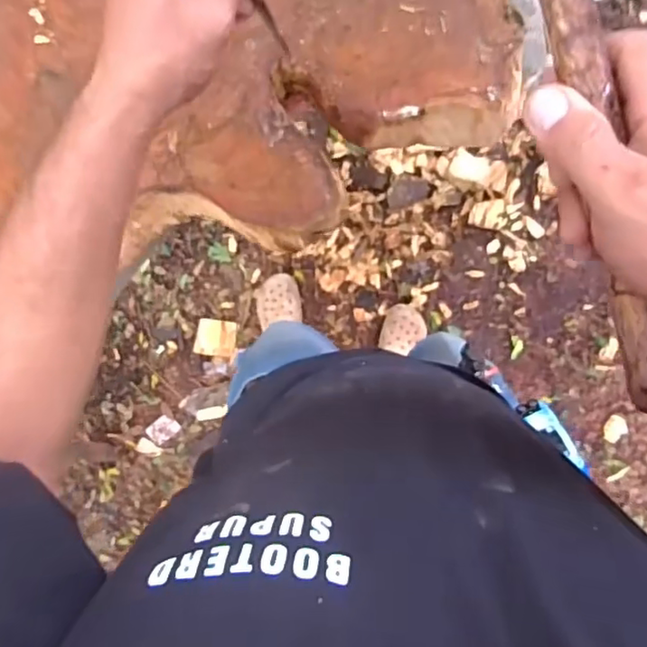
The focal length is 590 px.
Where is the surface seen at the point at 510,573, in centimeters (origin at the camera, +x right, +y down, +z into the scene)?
(8.1, 10.9, 25.6)

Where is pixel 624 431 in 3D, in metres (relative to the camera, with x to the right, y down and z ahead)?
(0.742, 0.266, 1.447)

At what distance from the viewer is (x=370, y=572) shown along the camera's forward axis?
0.827 feet

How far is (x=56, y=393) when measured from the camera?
35.0cm

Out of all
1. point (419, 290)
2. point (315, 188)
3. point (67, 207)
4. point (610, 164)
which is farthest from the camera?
point (419, 290)

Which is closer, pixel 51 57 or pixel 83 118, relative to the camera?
pixel 83 118

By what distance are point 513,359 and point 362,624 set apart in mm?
1332

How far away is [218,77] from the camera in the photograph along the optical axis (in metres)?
0.54

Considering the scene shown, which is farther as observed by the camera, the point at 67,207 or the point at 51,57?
the point at 51,57

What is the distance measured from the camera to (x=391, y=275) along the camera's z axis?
1.47 metres

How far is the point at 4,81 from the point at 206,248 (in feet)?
3.21

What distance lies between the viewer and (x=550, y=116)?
0.26 metres

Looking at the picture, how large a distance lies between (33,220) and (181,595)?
217 mm

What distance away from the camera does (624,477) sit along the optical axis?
1.47m

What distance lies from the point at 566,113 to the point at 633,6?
1.44m

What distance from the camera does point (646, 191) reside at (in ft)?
0.78

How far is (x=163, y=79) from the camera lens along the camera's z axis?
34.0 cm

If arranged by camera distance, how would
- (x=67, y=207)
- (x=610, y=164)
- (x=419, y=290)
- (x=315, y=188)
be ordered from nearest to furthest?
(x=610, y=164), (x=67, y=207), (x=315, y=188), (x=419, y=290)

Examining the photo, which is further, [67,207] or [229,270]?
[229,270]

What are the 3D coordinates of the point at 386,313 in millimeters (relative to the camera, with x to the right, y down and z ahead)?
(159, -26, 1482)

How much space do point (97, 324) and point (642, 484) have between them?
1.49 metres

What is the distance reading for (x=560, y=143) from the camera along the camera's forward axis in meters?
0.26

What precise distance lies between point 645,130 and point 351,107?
0.33m
